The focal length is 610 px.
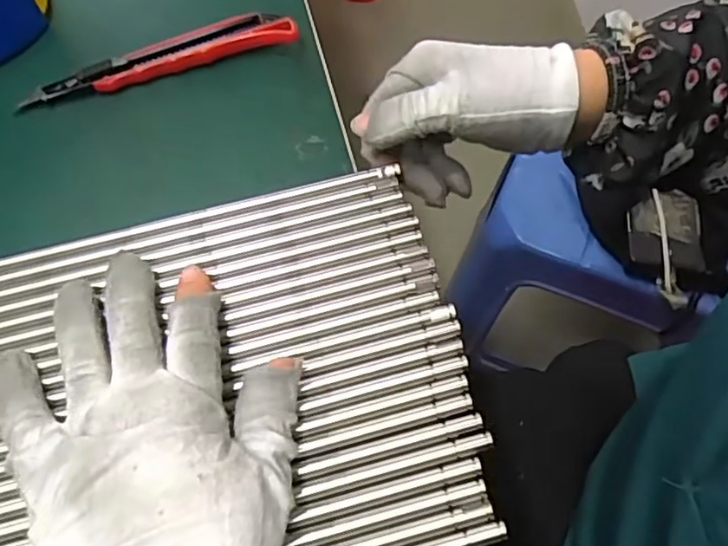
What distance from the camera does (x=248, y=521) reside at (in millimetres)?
207

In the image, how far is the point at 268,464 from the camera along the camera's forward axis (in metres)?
0.22

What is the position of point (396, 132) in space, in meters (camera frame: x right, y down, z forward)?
(0.016, -0.067, 0.292)

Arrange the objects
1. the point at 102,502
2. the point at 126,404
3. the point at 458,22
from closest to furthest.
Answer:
1. the point at 102,502
2. the point at 126,404
3. the point at 458,22

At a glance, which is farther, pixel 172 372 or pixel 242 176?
pixel 242 176

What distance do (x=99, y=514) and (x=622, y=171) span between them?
285mm

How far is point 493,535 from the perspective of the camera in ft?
0.77

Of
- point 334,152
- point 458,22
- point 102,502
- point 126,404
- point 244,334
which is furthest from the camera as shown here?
point 458,22

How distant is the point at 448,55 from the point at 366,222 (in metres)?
0.09

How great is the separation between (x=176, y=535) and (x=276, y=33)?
0.846 ft

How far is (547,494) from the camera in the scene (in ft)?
1.25

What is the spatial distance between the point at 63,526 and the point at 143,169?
0.18 meters

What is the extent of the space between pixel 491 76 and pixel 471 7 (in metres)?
1.39

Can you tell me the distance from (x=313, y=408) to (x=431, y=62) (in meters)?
0.17

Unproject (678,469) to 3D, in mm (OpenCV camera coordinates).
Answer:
(120, 75, 235)

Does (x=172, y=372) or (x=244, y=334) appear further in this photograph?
(x=244, y=334)

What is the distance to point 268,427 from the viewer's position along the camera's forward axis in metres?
0.23

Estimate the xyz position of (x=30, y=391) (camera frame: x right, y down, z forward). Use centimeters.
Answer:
(-13.7, 4.9, 25.5)

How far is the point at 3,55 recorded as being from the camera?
0.35 metres

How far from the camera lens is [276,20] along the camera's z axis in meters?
0.34

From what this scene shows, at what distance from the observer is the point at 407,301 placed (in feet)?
0.91

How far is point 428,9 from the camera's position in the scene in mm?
1503

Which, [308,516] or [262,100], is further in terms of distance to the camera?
[262,100]
